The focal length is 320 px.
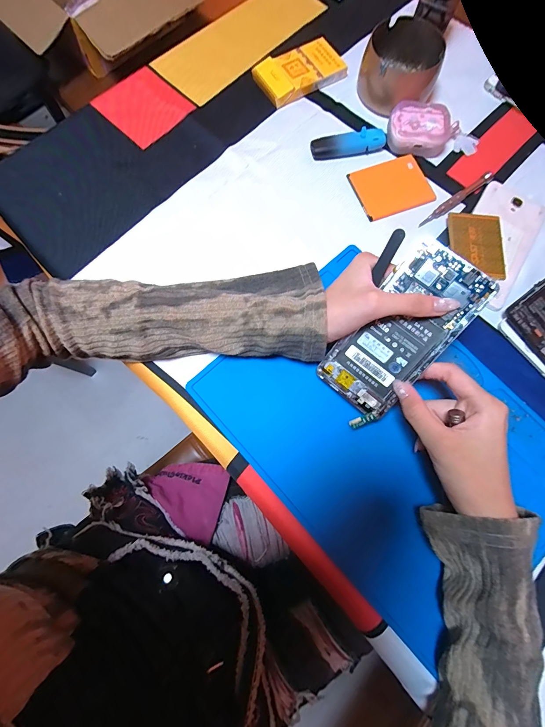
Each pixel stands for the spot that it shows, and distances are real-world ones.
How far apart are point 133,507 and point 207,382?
22.2 centimetres

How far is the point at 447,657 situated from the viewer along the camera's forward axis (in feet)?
0.783

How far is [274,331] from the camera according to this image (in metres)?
0.271

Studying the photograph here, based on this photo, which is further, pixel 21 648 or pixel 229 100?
pixel 229 100

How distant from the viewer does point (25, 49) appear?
2.359ft

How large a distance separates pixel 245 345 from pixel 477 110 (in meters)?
0.415

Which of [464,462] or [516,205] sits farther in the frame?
[516,205]

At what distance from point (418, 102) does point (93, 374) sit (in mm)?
1098

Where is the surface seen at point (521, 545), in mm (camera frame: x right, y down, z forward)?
(164, 120, 214)

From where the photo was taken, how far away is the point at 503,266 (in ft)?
1.105

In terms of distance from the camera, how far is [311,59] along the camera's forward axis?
39.2 cm

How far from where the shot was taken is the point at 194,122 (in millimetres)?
383

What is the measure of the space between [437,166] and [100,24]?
0.800 metres

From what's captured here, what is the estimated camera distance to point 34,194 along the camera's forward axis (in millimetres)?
360

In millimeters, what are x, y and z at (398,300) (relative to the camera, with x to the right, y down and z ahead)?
(94, -47, 242)

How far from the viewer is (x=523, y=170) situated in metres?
0.376

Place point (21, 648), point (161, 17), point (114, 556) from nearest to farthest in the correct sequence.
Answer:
1. point (21, 648)
2. point (114, 556)
3. point (161, 17)

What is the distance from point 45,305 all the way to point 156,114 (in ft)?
0.900

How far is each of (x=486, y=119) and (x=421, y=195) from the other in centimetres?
14.6

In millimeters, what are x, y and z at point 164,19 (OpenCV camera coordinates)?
(-241, -766, 724)

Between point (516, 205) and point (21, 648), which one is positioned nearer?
point (21, 648)

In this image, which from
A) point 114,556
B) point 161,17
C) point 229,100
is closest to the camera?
point 114,556

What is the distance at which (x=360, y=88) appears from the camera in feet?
1.274
